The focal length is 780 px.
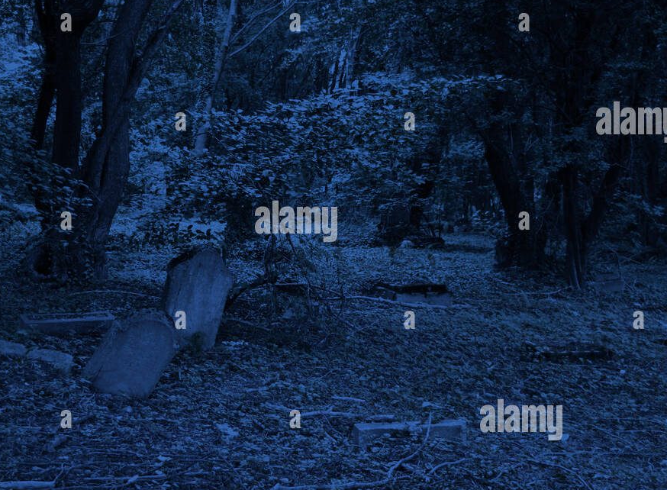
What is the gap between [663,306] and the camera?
13.1 metres

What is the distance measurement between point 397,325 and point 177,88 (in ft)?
51.3

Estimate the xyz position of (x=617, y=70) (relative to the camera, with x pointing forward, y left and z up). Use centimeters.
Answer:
(1236, -439, 271)

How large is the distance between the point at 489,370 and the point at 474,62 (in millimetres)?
7425

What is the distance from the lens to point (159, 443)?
5525 millimetres

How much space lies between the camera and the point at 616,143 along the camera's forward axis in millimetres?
13480

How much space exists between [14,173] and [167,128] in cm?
280

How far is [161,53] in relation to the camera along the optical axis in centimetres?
1481

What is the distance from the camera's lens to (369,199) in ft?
52.4

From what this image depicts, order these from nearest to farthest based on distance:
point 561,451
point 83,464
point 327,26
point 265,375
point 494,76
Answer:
point 83,464 → point 561,451 → point 265,375 → point 494,76 → point 327,26

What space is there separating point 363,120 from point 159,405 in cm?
623

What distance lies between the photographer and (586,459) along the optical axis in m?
5.98

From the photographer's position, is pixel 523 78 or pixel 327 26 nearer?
pixel 523 78

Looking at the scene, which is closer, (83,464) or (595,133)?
(83,464)

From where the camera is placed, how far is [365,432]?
6024mm

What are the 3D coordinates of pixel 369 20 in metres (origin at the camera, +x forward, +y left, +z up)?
(14.95, -0.68, 4.28)

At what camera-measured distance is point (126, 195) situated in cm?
1516

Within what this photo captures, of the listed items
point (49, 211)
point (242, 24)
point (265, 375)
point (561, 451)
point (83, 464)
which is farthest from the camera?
point (242, 24)

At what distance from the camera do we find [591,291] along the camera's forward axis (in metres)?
14.0

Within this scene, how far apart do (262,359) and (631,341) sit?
200 inches

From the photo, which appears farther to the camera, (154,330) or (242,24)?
(242,24)

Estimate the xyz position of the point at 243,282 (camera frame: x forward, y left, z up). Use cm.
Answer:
(1035, 120, -51)

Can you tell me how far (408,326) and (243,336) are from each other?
96.9 inches
